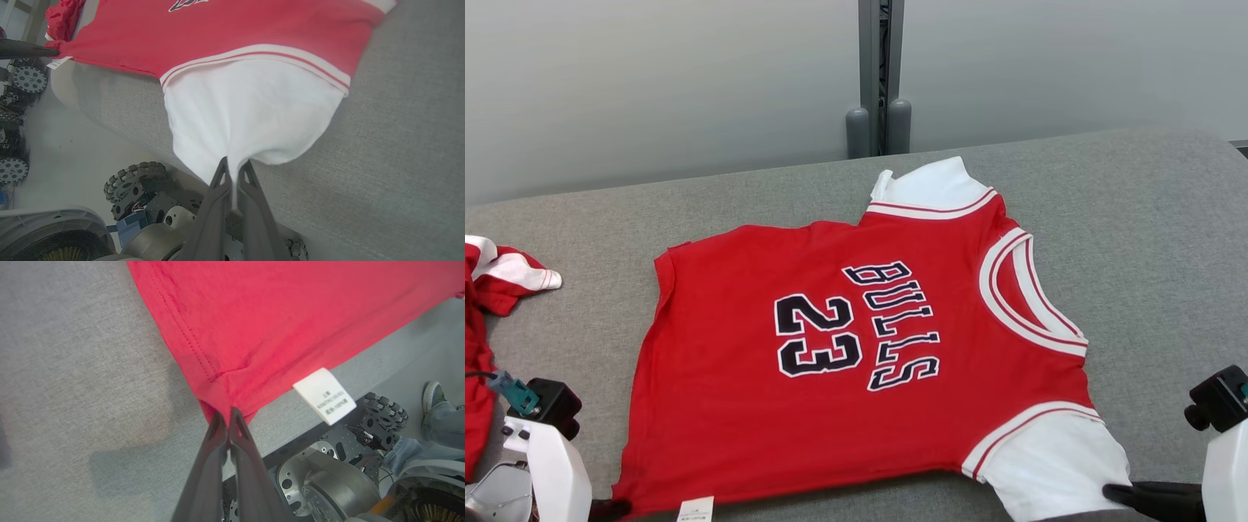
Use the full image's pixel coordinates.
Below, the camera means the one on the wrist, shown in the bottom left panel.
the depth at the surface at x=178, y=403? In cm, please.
14.7 cm
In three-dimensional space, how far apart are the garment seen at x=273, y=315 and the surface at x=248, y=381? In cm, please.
6.1 cm
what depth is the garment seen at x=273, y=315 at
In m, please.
0.153 m
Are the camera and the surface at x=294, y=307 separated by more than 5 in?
Yes
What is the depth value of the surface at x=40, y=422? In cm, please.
12.2 cm
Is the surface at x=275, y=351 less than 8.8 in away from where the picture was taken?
Yes
